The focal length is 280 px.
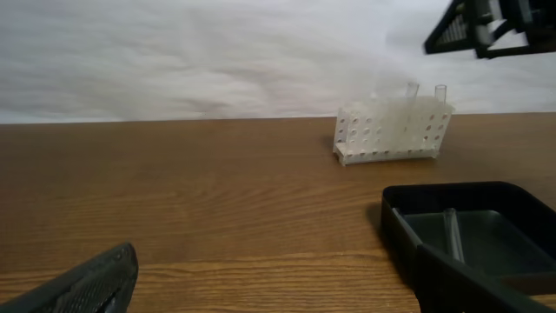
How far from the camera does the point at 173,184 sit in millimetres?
423

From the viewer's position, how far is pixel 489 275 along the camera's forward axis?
29.0 centimetres

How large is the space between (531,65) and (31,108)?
109.1 cm

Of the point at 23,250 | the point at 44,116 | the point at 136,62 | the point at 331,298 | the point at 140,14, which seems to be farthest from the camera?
the point at 44,116

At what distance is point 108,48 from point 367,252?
57.1 cm

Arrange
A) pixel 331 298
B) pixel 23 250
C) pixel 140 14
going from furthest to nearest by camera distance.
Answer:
pixel 140 14 > pixel 23 250 > pixel 331 298

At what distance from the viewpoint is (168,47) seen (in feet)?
1.778

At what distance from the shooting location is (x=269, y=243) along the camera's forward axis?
0.327m

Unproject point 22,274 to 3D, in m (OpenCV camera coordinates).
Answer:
(-0.257, 0.120, 0.287)

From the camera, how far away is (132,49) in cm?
53.9

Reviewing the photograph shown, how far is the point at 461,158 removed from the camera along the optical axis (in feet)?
1.626

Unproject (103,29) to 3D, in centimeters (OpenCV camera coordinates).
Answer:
(-31.3, -23.7, 51.9)

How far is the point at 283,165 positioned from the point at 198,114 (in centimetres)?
25.9

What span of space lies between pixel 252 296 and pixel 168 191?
0.685 feet

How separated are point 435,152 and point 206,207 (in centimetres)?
40.3

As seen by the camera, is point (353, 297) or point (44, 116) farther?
point (44, 116)

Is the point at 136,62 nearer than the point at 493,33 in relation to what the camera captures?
No

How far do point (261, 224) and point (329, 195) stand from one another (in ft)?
0.371

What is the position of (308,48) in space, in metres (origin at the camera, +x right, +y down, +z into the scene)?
(0.074, -0.219, 0.565)

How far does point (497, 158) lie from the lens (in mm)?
497

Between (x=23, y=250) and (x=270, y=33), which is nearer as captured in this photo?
(x=23, y=250)

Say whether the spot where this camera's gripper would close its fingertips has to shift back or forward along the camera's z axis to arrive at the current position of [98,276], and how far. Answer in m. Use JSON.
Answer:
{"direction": "back", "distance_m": 0.017}

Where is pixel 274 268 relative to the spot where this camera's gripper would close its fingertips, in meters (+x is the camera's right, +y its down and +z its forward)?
(0.002, 0.082, 0.201)

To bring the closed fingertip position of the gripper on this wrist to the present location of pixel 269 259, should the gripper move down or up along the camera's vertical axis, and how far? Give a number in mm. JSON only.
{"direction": "down", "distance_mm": 75}

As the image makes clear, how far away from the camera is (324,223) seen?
35.6 centimetres

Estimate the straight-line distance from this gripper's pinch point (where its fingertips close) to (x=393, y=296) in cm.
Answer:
23.2

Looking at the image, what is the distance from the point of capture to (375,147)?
0.471 meters
